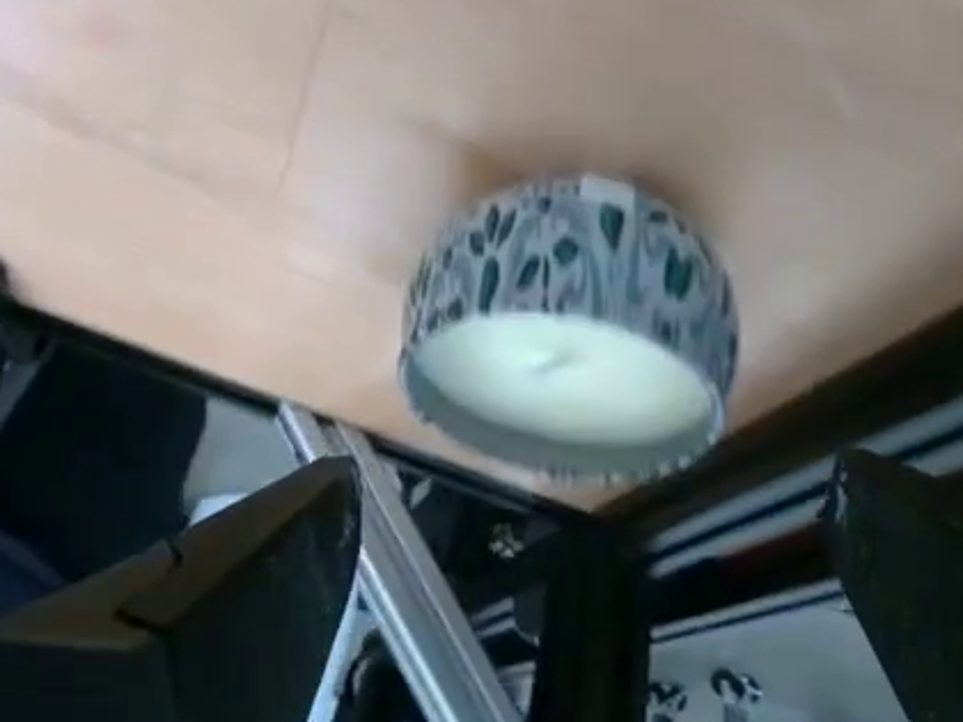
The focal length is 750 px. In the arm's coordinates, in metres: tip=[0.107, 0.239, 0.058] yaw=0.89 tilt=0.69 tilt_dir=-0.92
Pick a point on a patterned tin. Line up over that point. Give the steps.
Patterned tin: at (565, 344)
Going straight down, the gripper lands at: (610, 348)
Offset right in the picture ≈ -0.008 m
Offset up in the picture ≈ -0.001 m
Picture right, in the arm's axes = (cos(yaw), sin(yaw)) = (cos(0.89), sin(0.89)) = (0.629, 0.777)
Picture up, in the arm's axes = (-sin(yaw), cos(yaw)) = (-0.777, 0.629)
Move = offset right * picture right + offset up * picture up = -0.008 * (0.629, 0.777) + (-0.001) * (-0.777, 0.629) = (-0.004, -0.007) m
New position = tip + move = (0.107, 0.239) + (-0.004, -0.007) = (0.103, 0.232) m
Distance to move = sqrt((-0.004)^2 + (-0.007)^2) = 0.008 m
Lined up already (within 0.02 m)? 0.008 < 0.02, so yes
